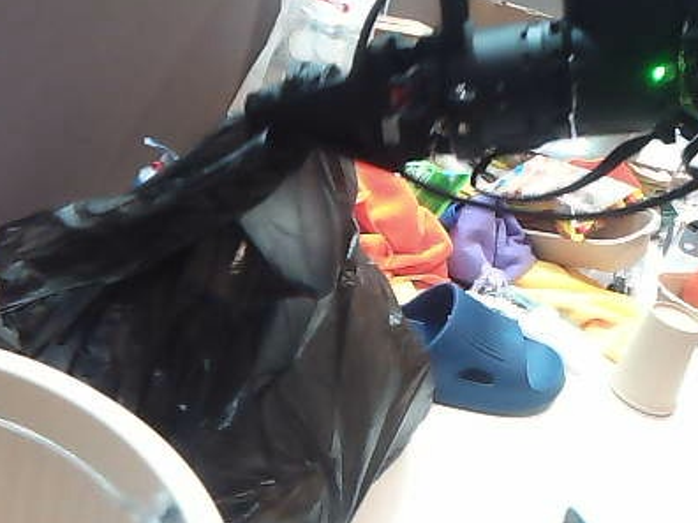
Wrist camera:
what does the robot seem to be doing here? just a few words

handling a black plastic bag

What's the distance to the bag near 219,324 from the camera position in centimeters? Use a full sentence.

The bag near 219,324 appears at a camera distance of 43.5 centimetres.

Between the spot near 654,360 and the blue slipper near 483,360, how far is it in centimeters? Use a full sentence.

From the blue slipper near 483,360 to the spot near 654,360 it is 18.7 centimetres.

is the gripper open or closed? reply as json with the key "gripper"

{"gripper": "closed"}

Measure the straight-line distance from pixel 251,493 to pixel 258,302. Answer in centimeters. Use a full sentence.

The distance separating pixel 251,493 and pixel 258,302 is roughly 10.3 centimetres.

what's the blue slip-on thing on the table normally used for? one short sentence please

it's worn on the foot as casual footwear.

